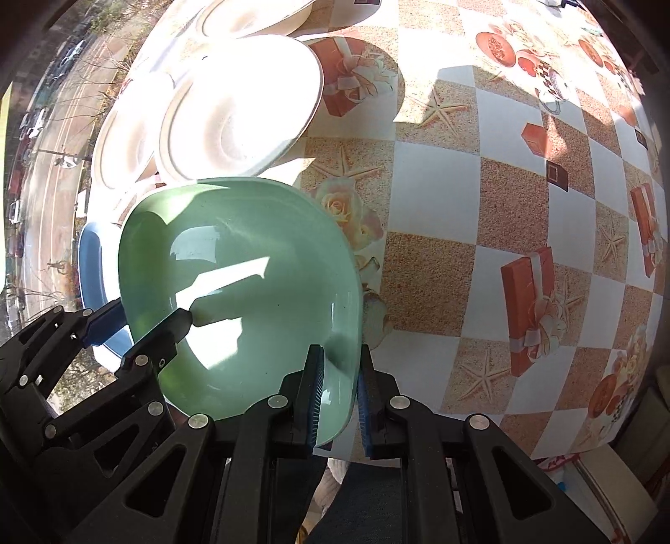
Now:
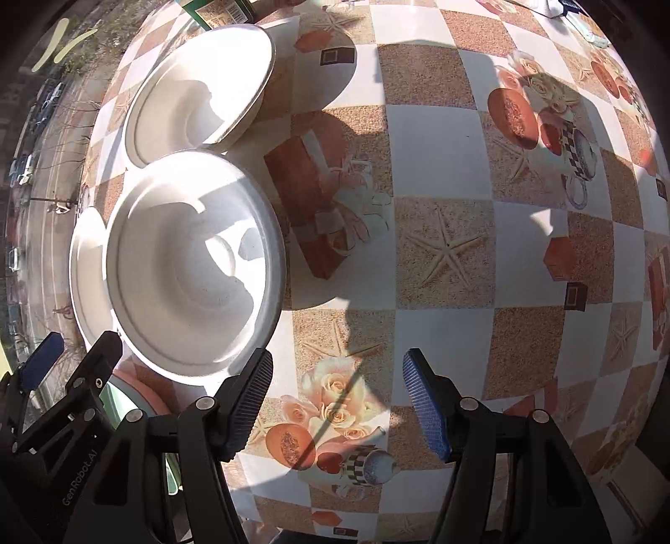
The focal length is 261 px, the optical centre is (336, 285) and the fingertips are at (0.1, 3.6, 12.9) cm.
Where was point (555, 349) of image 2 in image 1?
[544, 215]
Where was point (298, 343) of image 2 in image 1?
[307, 164]
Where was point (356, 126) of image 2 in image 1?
[375, 36]
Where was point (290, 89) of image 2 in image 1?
[330, 14]
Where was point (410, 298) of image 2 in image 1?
[407, 135]
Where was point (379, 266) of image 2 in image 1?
[383, 111]
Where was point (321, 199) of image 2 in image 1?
[343, 70]
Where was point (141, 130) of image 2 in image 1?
[209, 22]
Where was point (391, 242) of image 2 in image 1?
[393, 98]
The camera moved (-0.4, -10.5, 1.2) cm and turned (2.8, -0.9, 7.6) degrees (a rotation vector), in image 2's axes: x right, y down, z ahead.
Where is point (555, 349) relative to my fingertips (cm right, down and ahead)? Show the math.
Same point in image 1: (544, 215)
Lens distortion: too large to triangulate
Estimated depth ≈ 12.5 cm
Right of the camera ≈ 14.9 cm
Down from the camera ≈ 4.3 cm
Offset = (right, down, depth) − fingertips = (14.9, 4.3, 12.5) − (0.1, 3.6, 12.9) = (14.8, 0.7, -0.4) cm
Between the fingers? no
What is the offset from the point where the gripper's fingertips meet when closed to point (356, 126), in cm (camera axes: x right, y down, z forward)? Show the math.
Same point in image 1: (375, 36)
Lens distortion: too large to triangulate
Estimated depth ≈ 13.2 cm
Right of the camera ≈ 1.2 cm
Down from the camera ≈ -9.3 cm
Offset = (right, down, depth) − fingertips = (1.2, -9.3, 13.2) − (0.1, 3.6, 12.9) = (1.1, -12.9, 0.3) cm
Between the fingers? no
